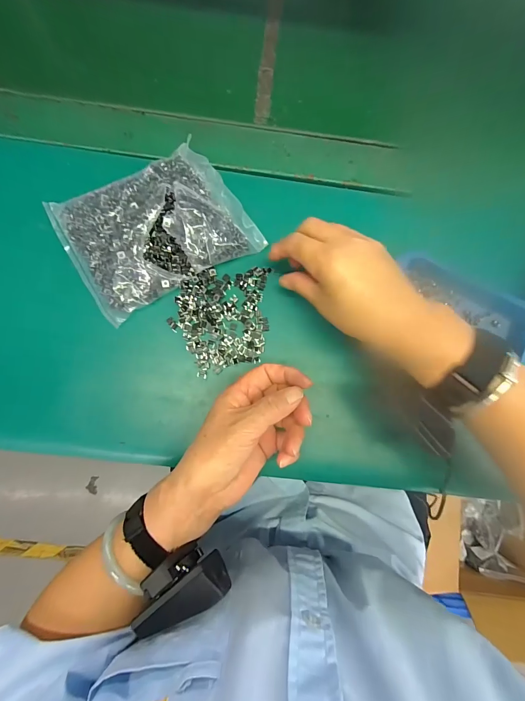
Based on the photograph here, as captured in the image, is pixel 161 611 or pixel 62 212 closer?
pixel 161 611

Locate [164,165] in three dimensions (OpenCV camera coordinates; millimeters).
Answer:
(-95, -179, 310)

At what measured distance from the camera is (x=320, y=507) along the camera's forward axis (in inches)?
15.77

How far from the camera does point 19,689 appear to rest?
0.684ft

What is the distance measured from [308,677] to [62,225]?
1.282 ft

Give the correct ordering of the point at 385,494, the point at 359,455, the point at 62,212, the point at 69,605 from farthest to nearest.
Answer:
1. the point at 385,494
2. the point at 359,455
3. the point at 62,212
4. the point at 69,605

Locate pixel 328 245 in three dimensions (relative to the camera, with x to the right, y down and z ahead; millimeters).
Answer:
(50, -79, 240)

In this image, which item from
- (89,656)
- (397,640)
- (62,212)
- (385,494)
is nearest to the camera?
(397,640)

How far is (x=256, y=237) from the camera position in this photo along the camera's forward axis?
1.064 feet

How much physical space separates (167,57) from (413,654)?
0.646 metres

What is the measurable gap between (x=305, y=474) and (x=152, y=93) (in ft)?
1.756

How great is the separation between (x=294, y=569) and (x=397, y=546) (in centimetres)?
24.5

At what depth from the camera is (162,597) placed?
0.223m

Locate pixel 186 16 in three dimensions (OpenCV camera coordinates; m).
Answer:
(-0.094, -0.413, 0.396)

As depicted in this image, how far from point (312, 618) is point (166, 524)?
0.387ft

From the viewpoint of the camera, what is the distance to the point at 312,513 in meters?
0.378

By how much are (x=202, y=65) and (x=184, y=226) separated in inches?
11.79

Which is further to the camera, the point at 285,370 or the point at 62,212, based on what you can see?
the point at 62,212

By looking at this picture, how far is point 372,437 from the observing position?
0.350 metres

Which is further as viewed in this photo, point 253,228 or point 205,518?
point 253,228

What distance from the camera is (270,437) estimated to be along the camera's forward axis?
28.4cm

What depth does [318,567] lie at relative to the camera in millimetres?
268

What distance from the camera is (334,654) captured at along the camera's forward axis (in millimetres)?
191
